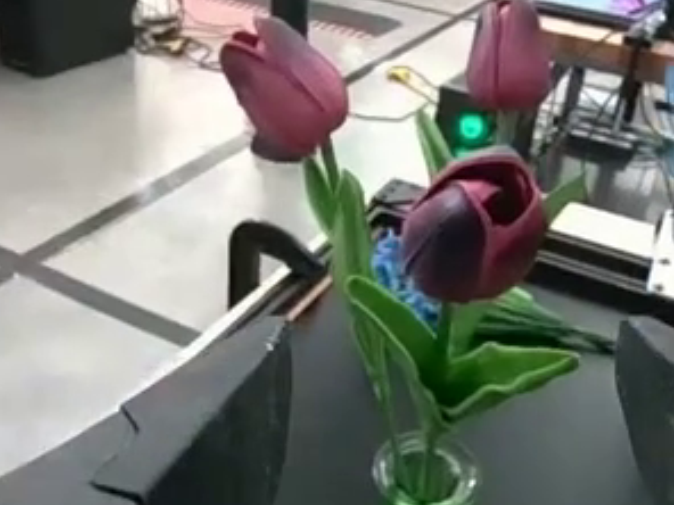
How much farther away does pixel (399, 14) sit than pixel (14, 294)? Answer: ~256.4 cm
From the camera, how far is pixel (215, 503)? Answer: ~7.3 cm
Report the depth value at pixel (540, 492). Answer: ~50.4 cm
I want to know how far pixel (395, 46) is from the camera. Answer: ~406.4 cm
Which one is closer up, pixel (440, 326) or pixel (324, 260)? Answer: pixel (440, 326)
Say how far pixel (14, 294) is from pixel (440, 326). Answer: ~201.0 cm
